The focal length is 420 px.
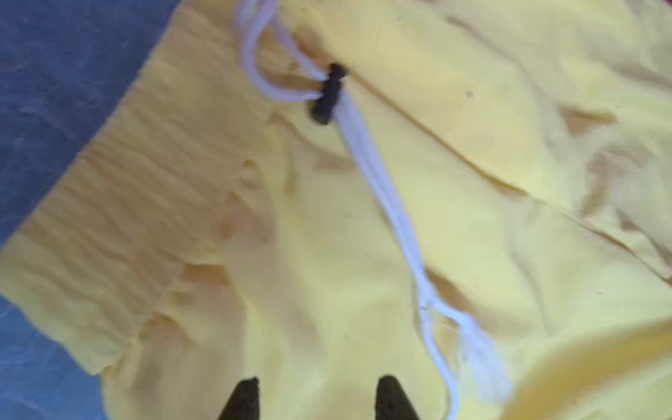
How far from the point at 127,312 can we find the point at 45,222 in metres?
0.04

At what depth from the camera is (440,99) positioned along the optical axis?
21.3cm

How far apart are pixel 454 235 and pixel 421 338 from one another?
0.05 metres

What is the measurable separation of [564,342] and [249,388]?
0.791ft

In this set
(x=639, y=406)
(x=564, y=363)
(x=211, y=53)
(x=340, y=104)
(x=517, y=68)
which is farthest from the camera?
(x=639, y=406)

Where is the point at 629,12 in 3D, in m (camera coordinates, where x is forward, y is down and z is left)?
(0.363, -0.164, -0.257)

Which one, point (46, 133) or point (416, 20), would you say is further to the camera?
point (416, 20)

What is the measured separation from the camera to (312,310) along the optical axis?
172mm

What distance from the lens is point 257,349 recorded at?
0.528 feet

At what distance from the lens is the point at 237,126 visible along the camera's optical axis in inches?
6.01

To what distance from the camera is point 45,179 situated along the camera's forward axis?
0.16 meters

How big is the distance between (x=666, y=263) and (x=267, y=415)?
311 mm

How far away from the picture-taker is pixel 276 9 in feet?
0.53

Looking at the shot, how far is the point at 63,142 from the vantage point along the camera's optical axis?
0.16 metres

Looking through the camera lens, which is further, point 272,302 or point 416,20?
point 416,20

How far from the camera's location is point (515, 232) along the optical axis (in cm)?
24.3

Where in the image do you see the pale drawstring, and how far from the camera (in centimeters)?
(390,204), 18.6 centimeters

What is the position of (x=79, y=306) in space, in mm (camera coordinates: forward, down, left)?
(132, 28, 81)
